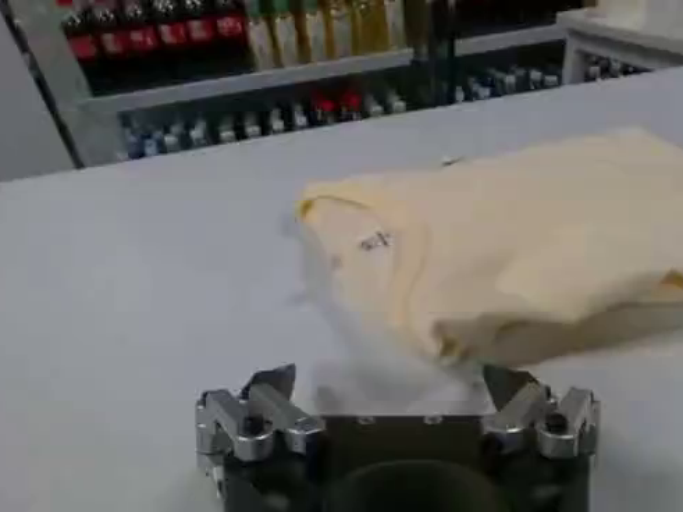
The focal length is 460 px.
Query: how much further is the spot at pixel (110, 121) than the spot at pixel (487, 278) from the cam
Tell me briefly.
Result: Depth difference is 109.8 cm.
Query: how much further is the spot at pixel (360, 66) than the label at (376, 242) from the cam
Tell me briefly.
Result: Depth difference is 93.5 cm.
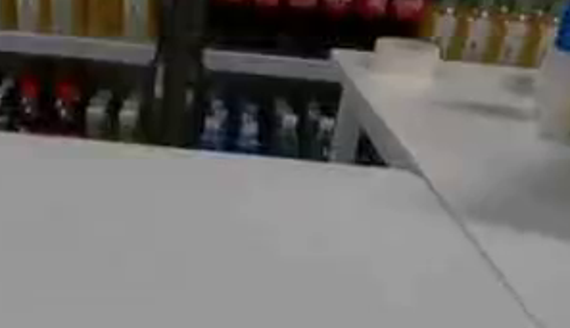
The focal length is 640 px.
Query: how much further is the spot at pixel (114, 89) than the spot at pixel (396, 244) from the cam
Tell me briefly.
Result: Depth difference is 96.9 cm.
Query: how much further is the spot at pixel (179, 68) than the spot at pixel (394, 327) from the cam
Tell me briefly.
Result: Depth difference is 85.8 cm.
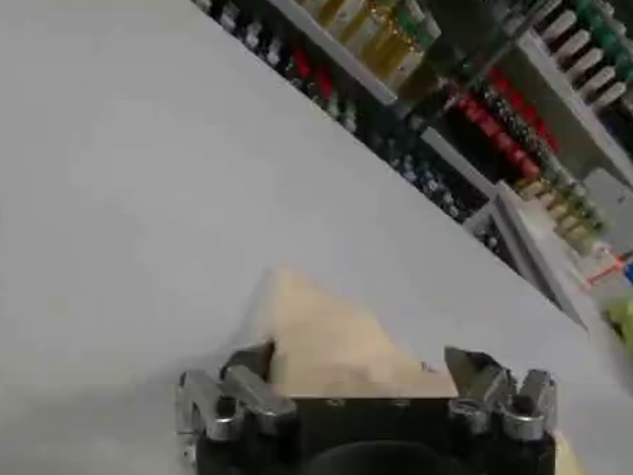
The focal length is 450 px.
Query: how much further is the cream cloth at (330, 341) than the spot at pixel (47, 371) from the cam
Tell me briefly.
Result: Depth difference is 11.0 cm.
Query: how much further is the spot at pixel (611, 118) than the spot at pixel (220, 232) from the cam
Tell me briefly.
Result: Depth difference is 113.9 cm.
